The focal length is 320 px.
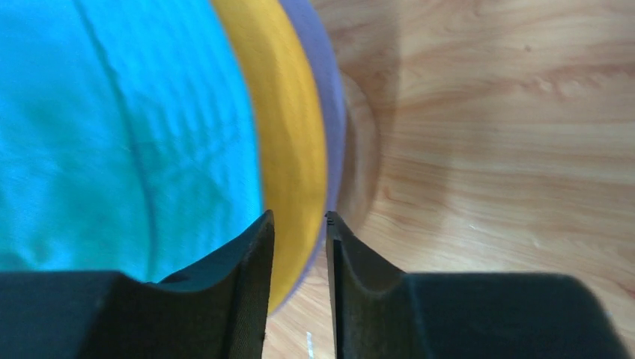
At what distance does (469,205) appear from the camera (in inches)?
6.83

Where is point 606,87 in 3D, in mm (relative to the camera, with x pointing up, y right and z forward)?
(37, 119, 129)

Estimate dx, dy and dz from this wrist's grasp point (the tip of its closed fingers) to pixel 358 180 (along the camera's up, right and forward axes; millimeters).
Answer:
(17, 38, 86)

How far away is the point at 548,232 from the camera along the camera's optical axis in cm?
14.6

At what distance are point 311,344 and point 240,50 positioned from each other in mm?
253

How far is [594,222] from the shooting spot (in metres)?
0.13

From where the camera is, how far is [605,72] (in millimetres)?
130

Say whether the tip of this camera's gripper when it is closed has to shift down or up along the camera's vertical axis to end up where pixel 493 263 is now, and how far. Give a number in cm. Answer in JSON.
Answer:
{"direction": "down", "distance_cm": 2.5}

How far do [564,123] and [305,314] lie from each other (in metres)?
0.24

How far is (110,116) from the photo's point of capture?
0.12m

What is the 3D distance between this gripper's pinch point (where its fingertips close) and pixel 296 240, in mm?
15

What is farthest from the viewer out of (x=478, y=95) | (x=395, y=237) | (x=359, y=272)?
(x=395, y=237)

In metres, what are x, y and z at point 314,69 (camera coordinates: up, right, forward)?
(0.048, 0.000, 0.144)

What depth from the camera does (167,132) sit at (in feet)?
0.40

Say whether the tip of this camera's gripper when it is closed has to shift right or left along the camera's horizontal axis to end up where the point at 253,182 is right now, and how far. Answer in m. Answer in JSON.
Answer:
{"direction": "left", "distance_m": 0.020}

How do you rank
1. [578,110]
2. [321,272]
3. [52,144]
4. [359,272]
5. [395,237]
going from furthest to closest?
[321,272] > [395,237] > [578,110] > [52,144] > [359,272]

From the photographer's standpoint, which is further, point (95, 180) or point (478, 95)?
point (478, 95)

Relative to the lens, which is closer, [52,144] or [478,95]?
[52,144]

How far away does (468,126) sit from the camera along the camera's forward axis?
6.79 inches

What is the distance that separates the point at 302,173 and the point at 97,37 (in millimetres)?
95

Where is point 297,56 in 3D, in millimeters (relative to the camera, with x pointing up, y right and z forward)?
(52, -7, 138)

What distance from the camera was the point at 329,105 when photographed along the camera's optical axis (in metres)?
0.15

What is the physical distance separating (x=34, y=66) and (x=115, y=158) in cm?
4.2

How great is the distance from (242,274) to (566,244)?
142mm

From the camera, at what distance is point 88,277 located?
0.04 m

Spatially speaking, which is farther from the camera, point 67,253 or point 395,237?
point 395,237

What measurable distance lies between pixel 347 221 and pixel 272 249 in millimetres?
106
